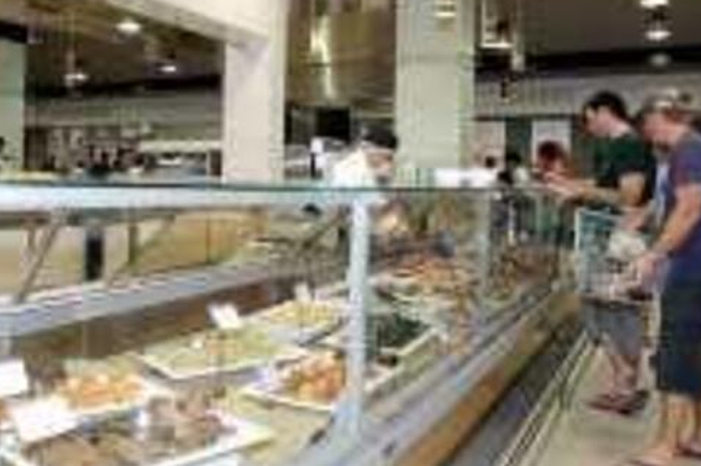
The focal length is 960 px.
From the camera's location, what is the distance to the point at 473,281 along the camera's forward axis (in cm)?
469

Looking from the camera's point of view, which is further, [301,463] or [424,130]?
[424,130]

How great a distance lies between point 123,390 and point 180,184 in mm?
921

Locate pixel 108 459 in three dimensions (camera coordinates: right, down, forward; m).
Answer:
(-0.54, 0.51, 2.16)

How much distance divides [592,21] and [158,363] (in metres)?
14.2

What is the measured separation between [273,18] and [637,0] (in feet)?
22.7

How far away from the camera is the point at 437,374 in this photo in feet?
11.8

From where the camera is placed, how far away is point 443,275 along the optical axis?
13.8 ft

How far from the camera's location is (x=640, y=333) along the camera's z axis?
5.39 m

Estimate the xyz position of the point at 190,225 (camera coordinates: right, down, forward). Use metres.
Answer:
(-0.59, -0.03, 3.51)

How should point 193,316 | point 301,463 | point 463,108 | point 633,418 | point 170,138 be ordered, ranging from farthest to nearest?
point 170,138 → point 463,108 → point 633,418 → point 193,316 → point 301,463

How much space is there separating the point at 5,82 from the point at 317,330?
32.8 feet

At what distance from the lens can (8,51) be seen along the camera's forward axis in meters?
12.0

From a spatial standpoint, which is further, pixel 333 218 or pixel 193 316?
pixel 193 316

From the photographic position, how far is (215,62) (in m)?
20.0

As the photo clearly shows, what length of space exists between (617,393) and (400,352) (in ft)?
8.66

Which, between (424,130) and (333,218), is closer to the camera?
(333,218)

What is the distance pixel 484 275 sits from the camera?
4898mm

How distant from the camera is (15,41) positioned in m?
12.0

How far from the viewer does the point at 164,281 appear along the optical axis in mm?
3923

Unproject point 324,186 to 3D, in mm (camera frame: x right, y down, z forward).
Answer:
(-70, -127, 2615)

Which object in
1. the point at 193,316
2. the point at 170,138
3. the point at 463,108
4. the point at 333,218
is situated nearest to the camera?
the point at 333,218

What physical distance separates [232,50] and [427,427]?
6946mm
